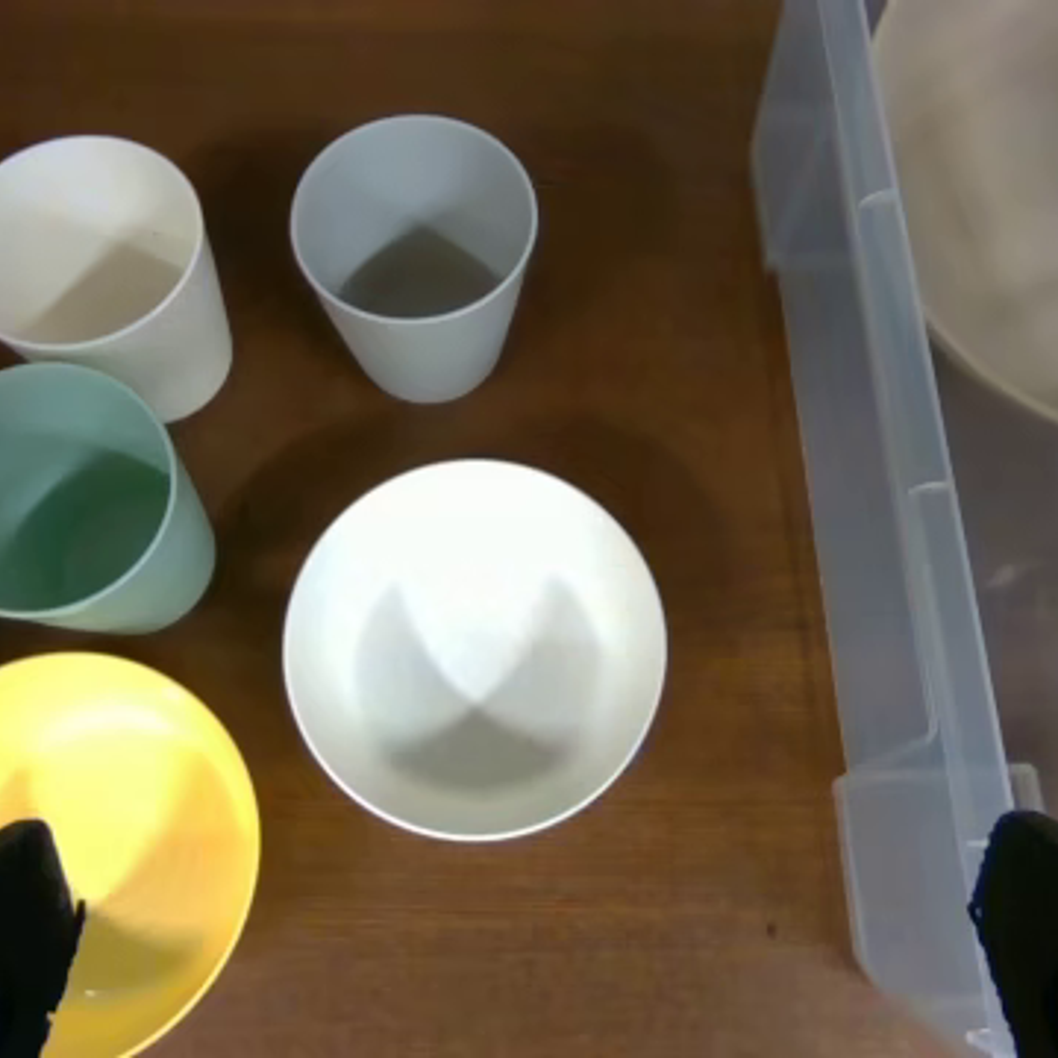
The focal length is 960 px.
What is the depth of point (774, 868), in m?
0.327
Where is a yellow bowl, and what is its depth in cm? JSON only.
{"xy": [72, 739], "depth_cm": 32.4}
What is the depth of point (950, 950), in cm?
22.5
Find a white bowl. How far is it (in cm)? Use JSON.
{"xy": [477, 642], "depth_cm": 34.5}
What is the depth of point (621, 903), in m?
0.322
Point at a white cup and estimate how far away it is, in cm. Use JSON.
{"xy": [77, 251], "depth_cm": 33.8}
